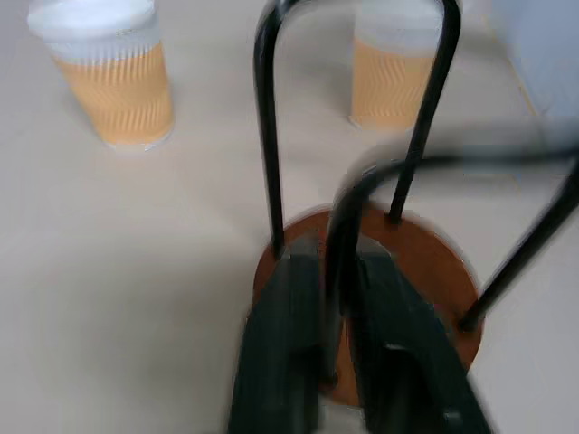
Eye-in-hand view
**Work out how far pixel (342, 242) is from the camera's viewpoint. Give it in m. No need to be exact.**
0.07 meters

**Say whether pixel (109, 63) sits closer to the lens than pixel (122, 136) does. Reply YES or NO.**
YES

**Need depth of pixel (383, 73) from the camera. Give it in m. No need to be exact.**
0.23 meters

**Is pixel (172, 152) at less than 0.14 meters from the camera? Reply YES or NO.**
NO

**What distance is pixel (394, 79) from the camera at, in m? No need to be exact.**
0.23 meters

